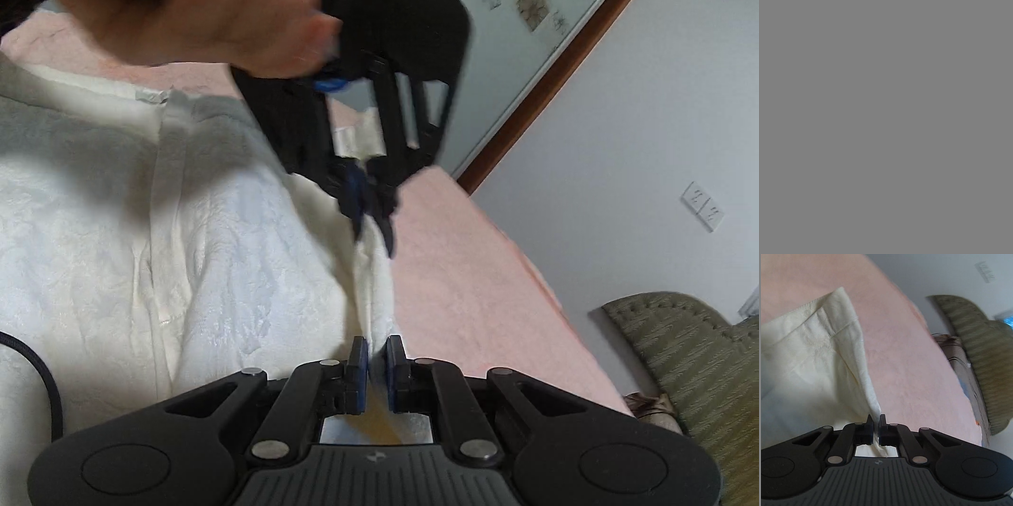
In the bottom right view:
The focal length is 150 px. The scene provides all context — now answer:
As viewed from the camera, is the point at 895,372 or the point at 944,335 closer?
the point at 895,372

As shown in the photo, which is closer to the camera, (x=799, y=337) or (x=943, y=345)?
(x=799, y=337)

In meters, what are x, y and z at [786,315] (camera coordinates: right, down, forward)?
(-0.116, -0.078, 0.127)

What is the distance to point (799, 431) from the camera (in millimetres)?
115

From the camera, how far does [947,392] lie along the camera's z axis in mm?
411

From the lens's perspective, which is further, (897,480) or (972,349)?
(972,349)

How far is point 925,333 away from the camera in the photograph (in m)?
0.405

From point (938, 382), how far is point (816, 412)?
0.319 meters

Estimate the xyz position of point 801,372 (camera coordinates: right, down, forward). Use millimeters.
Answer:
(-90, -9, 134)

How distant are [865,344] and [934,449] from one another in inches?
7.14

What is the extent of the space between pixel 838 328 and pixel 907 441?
15.1 cm

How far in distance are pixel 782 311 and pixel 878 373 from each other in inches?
6.41

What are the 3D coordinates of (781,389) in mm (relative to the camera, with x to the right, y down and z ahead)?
(-102, 8, 113)

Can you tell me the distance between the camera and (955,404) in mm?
440

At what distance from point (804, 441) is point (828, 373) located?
0.313ft

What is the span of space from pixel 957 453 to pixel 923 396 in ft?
0.782

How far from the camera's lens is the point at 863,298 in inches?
9.49

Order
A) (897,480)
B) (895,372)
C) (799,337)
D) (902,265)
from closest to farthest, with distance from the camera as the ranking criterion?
1. (897,480)
2. (799,337)
3. (895,372)
4. (902,265)

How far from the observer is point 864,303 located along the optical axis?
0.240 m

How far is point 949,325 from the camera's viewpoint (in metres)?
1.078

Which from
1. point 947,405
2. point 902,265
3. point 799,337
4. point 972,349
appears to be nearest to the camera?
point 799,337

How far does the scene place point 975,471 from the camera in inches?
1.90

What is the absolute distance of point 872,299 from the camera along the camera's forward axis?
0.260 m
